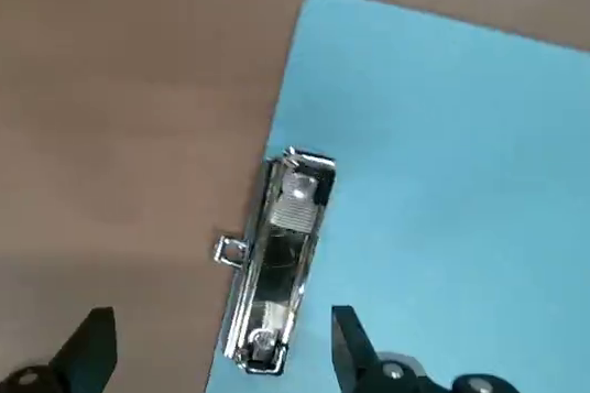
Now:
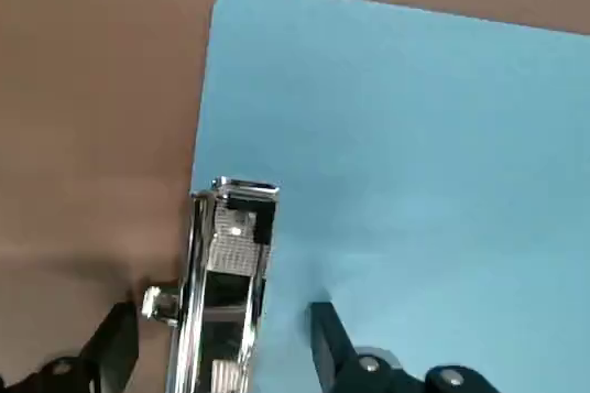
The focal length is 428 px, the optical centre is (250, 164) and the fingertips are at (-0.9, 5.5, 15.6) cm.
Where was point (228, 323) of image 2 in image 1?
[282, 271]
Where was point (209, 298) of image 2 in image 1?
[270, 248]
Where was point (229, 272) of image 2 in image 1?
[289, 227]
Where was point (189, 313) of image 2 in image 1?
[252, 257]
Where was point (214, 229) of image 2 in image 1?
[281, 188]
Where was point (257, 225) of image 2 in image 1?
[317, 189]
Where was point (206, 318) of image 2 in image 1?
[265, 265]
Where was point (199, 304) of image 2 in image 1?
[261, 251]
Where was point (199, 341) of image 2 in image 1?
[256, 284]
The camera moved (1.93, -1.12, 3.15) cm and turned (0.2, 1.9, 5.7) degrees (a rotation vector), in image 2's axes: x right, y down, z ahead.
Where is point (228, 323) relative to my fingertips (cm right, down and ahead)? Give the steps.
In image 1: (282, 271)
Lens distortion: small
Corrected for the turn = (282, 271) rotated by (-0.2, -1.9, -5.7) degrees = (278, 269)
Disparity in y = 269 − 323 = -54 px
Pixels from centre = 269 − 164 = 105 px
Depth = (focal length × move down − pixels from centre × move ahead) ÷ disparity = (428 × (-1.12) − 105 × 3.15) ÷ (-54) = (-479.36 − 330.75) ÷ (-54) = -810.11 ÷ (-54) = 15.0 cm
Right of the camera = (x − centre x) × depth ÷ focal length = (228 − 250) × 15.0 ÷ 428 = -0.8 cm
Down from the camera = (y − centre y) × depth ÷ focal length = (323 − 164) × 15.0 ÷ 428 = 5.6 cm
From the fingertips = (right, down, depth) − fingertips = (-0.8, 5.6, 15.0) − (-0.9, 5.5, 15.6) = (0.1, 0.1, -0.6) cm
Would closing now pinch that exact spot? yes
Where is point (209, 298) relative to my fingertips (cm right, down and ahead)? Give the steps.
In image 1: (270, 248)
Lens distortion: small
Corrected for the turn = (270, 248) rotated by (-0.2, -1.9, -5.7) degrees = (264, 248)
Disparity in x = 264 − 209 = 55 px
Pixels from centre = 264 − 250 = 14 px
Depth = (focal length × move right − pixels from centre × move ahead) ÷ disparity = (428 × 1.93 − 14 × 3.15) ÷ 55 = (826.04 − 44.1) ÷ 55 = 781.94 ÷ 55 = 14.2 cm
Right of the camera = (x − centre x) × depth ÷ focal length = (209 − 250) × 14.2 ÷ 428 = -1.4 cm
Down from the camera = (y − centre y) × depth ÷ focal length = (298 − 164) × 14.2 ÷ 428 = 4.4 cm
From the fingertips = (right, down, depth) − fingertips = (-1.4, 4.4, 14.2) − (-0.9, 5.5, 15.6) = (-0.5, -1.1, -1.4) cm
Would closing now pinch that exact spot? maybe
